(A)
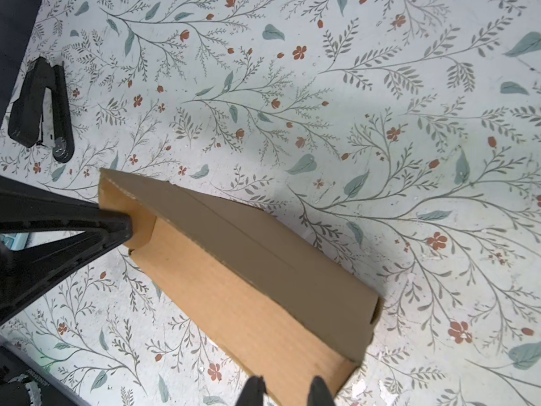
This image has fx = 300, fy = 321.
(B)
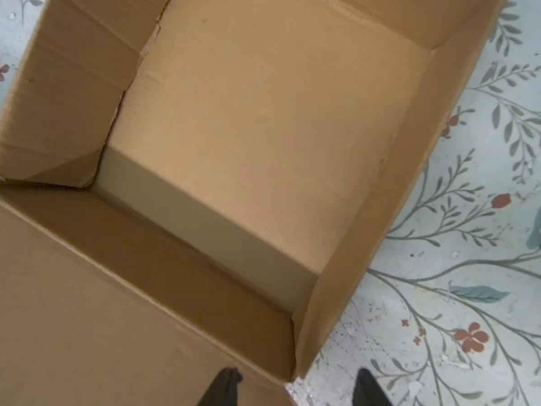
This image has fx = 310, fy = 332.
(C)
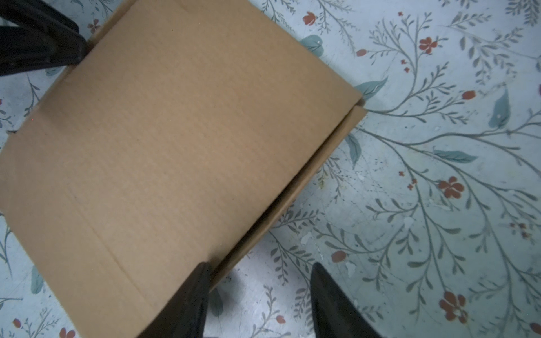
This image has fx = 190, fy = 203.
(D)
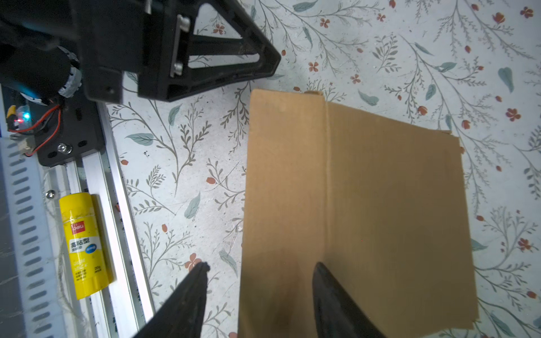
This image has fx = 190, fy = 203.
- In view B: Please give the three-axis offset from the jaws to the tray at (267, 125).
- About 0.013 m to the left, 0.052 m up and 0.105 m forward.
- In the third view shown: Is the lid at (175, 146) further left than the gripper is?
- yes
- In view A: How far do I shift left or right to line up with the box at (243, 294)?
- Looks like 0.021 m to the left.
